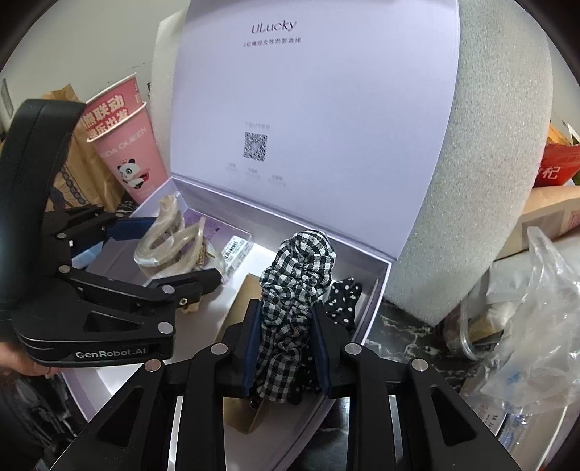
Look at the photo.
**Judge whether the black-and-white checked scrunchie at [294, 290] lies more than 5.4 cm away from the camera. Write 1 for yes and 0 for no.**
1

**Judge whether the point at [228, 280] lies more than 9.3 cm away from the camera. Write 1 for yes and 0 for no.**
1

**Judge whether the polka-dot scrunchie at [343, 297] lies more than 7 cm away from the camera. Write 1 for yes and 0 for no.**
1

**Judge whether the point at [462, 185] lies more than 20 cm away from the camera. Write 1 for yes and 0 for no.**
0

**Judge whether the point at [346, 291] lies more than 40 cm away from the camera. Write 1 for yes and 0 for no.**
0

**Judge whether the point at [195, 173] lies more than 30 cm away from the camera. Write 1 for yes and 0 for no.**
0

